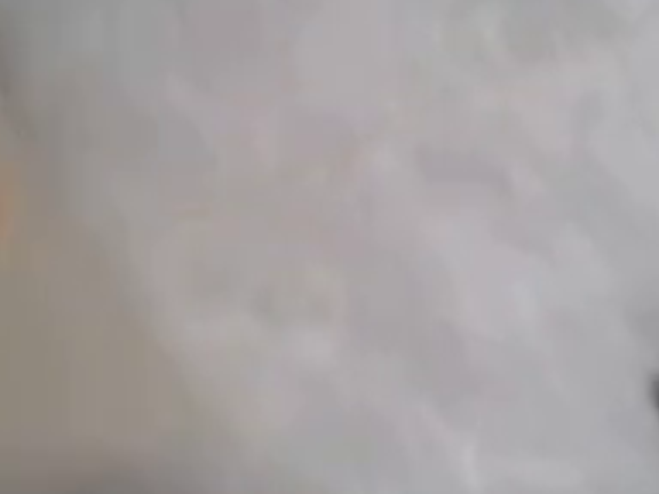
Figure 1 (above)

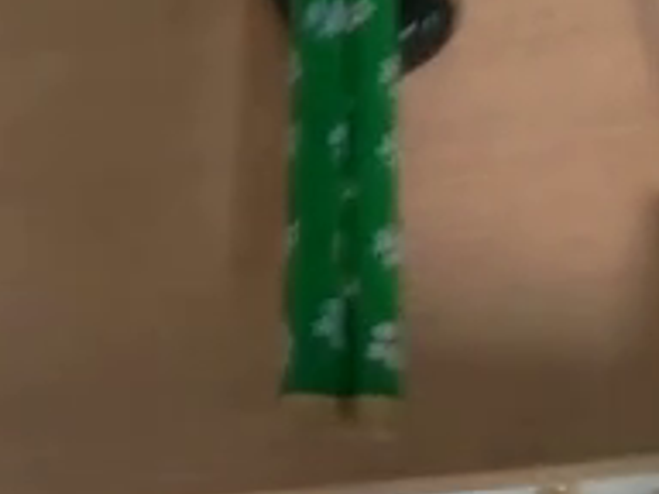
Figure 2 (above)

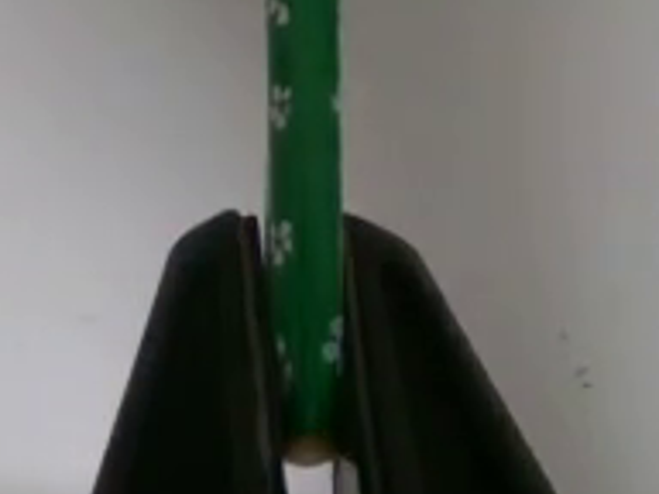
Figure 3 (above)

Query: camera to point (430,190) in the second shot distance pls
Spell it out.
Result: Fifteen centimetres
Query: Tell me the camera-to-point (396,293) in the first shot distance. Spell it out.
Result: Seventy-eight centimetres
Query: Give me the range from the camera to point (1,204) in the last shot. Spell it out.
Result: Twenty centimetres
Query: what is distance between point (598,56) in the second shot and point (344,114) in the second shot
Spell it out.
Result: Four centimetres
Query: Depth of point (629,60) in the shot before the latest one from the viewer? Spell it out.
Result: Sixteen centimetres
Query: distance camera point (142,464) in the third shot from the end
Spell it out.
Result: Seventy-five centimetres
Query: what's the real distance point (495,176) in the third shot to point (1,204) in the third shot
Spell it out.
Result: Nine centimetres
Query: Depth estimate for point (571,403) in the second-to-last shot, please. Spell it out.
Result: Fourteen centimetres
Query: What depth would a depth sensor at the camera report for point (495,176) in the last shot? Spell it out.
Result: Twenty centimetres
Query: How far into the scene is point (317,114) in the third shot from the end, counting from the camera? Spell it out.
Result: Seventy-nine centimetres
